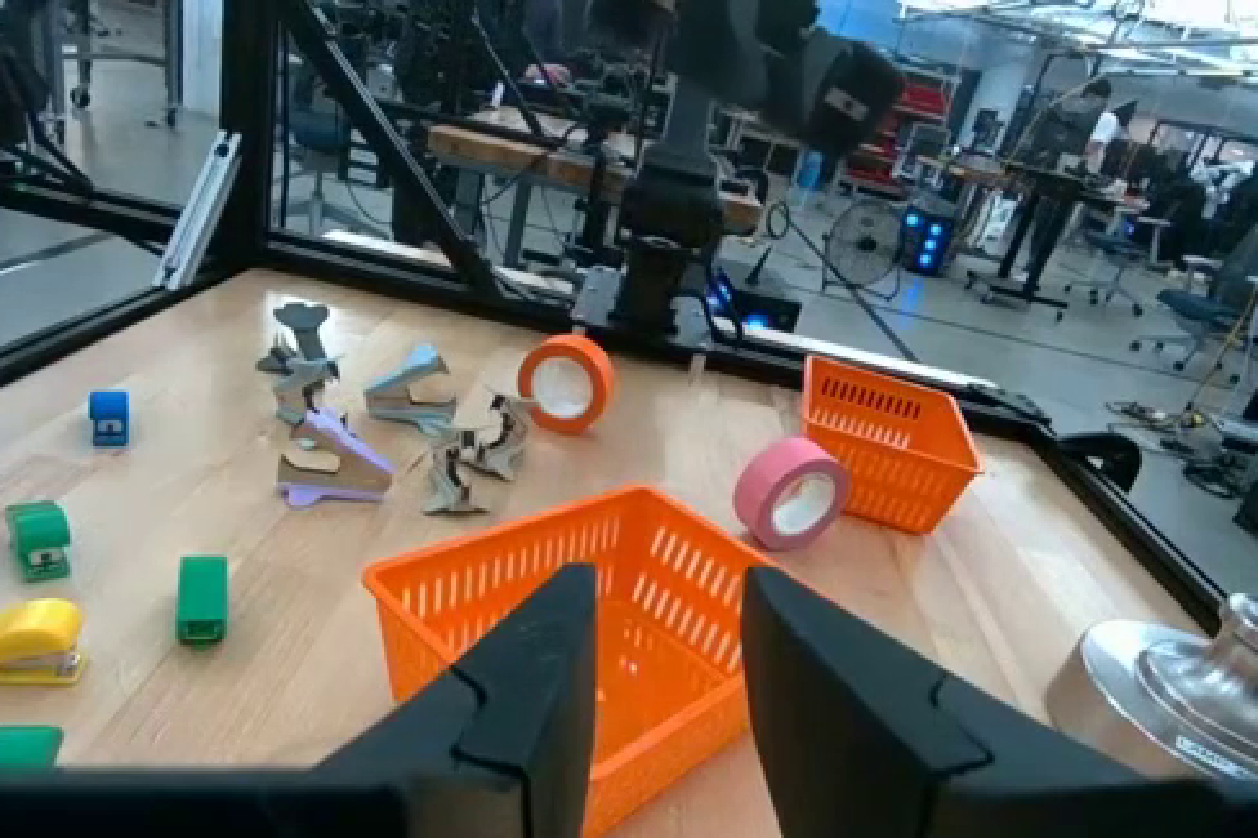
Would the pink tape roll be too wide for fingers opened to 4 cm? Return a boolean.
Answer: True
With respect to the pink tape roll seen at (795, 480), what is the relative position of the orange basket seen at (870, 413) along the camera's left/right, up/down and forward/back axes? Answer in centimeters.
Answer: Right 10 cm, up 5 cm, forward 18 cm.
